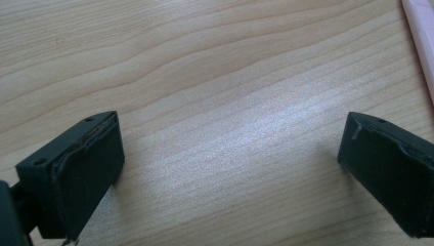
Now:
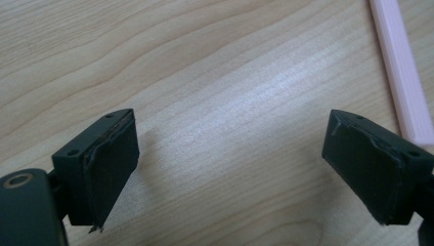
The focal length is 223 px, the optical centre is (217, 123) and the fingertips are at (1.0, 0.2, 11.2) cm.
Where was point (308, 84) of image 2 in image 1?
[344, 111]
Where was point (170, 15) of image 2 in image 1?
[203, 27]
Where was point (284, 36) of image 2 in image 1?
[319, 59]
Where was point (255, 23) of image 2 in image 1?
[290, 43]
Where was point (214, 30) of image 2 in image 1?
[247, 45]
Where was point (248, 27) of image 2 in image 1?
[282, 46]
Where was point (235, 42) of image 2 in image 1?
[269, 59]
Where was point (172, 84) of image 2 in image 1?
[198, 94]
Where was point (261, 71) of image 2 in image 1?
[294, 91]
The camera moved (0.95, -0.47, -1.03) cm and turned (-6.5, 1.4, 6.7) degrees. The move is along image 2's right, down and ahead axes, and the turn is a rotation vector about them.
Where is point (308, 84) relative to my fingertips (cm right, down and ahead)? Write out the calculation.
Same point in image 1: (344, 111)
Lens distortion: small
Without the rotation = (344, 111) rotated by (6.5, -1.4, -6.7) degrees = (335, 71)
Parallax in x = 335 - 308 = 27 px
Pixels from centre = 335 - 217 = 118 px
Depth = (focal length * move right - pixels from centre * move ahead) / parallax = (223 * 0.95 - 118 * (-1.03)) / 27 = (211.85 - (-121.54)) / 27 = 333.39 / 27 = 12.3 cm
Right of the camera = (x - centre x) * depth / focal length = (308 - 217) * 12.3 / 223 = 5.0 cm
Down from the camera = (y - centre y) * depth / focal length = (84 - 123) * 12.3 / 223 = -2.2 cm
Offset = (right, down, depth) - fingertips = (5.0, -2.2, 12.3) - (1.0, 0.2, 11.2) = (4.0, -2.4, 1.1) cm
Between the fingers? no
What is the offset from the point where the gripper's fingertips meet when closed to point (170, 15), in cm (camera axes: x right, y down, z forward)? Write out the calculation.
Same point in image 1: (203, 27)
Lens distortion: small
Without the rotation = (203, 27) rotated by (6.5, -1.4, -6.7) degrees = (183, -2)
Parallax in y = -2 - 15 = -17 px
Pixels from centre = -2 - 123 = -125 px
Depth = (focal length * move down - pixels from centre * move ahead) / parallax = (223 * (-0.47) - (-125) * (-1.03)) / (-17) = (-104.81 - 128.75) / (-17) = -233.56 / (-17) = 13.7 cm
Right of the camera = (x - centre x) * depth / focal length = (170 - 217) * 13.7 / 223 = -2.9 cm
Down from the camera = (y - centre y) * depth / focal length = (15 - 123) * 13.7 / 223 = -6.6 cm
Offset = (right, down, depth) - fingertips = (-2.9, -6.6, 13.7) - (1.0, 0.2, 11.2) = (-3.9, -6.8, 2.5) cm
Between the fingers? no
